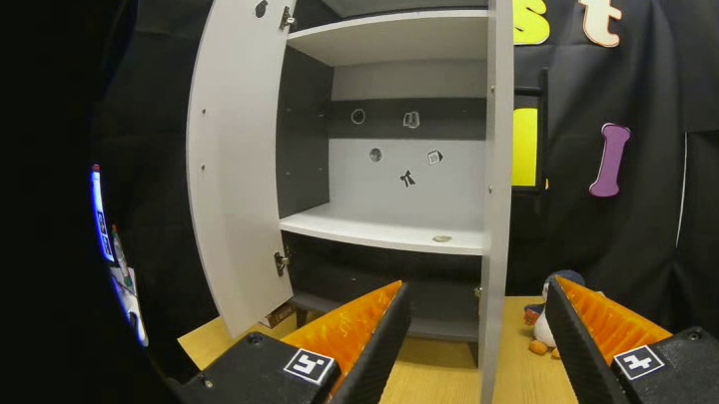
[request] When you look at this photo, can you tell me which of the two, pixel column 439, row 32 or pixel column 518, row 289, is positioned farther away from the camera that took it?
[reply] pixel column 518, row 289
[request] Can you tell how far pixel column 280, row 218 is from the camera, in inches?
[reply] 27.2 in
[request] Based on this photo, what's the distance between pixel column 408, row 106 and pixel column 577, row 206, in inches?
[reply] 27.5 in
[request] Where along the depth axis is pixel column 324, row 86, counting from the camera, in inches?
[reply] 30.8 in
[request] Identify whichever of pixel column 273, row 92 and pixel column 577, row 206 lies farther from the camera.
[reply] pixel column 577, row 206
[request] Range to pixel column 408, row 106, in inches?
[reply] 30.0 in
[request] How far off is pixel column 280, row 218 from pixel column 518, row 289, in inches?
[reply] 34.2 in
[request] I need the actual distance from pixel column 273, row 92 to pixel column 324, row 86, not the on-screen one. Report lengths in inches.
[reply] 8.9 in
